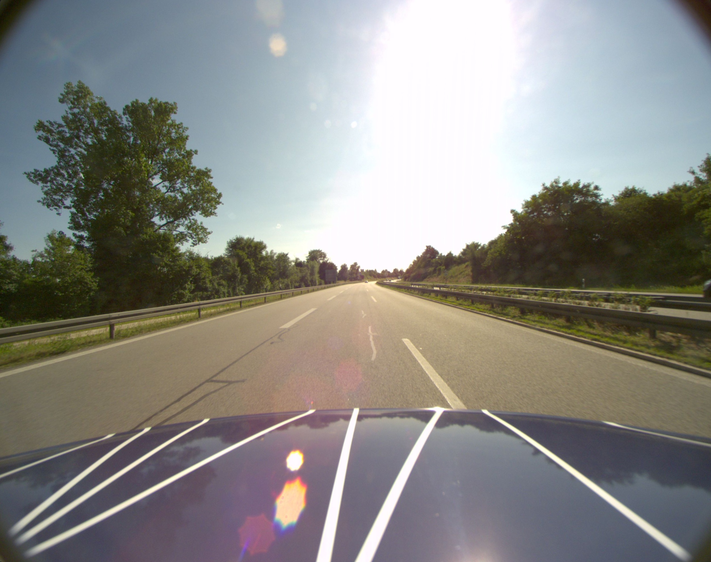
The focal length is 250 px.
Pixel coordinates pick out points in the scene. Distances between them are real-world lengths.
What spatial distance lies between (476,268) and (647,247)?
108ft

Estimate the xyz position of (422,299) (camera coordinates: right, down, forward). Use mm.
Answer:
(5130, 1228, 19688)

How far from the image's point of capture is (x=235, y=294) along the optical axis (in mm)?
44944

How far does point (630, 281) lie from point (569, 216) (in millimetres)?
13577

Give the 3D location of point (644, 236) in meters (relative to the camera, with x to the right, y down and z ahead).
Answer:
(28.65, -4.67, 24.89)

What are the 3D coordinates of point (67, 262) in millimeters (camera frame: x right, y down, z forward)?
(-26984, -1966, 23264)

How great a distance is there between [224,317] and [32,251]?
2340 cm

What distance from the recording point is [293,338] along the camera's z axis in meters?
7.43

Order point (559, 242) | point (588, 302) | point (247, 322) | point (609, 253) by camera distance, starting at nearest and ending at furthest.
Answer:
1. point (588, 302)
2. point (247, 322)
3. point (609, 253)
4. point (559, 242)

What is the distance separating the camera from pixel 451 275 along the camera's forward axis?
2848 inches

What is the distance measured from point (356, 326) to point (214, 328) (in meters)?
5.35

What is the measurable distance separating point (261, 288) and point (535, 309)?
55499mm

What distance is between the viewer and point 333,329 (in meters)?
8.47

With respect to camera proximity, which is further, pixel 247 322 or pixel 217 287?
pixel 217 287

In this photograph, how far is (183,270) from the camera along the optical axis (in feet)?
108

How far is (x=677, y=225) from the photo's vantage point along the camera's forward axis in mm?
22983

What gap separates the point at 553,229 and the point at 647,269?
1247cm

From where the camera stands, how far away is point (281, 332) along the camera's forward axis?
27.1ft

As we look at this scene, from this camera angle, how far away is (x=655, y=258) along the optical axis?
21.8 m

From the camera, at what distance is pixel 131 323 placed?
780 cm

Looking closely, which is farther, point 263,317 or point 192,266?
point 192,266

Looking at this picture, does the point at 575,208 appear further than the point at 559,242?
Yes

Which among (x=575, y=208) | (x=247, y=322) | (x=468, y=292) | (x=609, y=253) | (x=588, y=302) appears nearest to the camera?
(x=588, y=302)
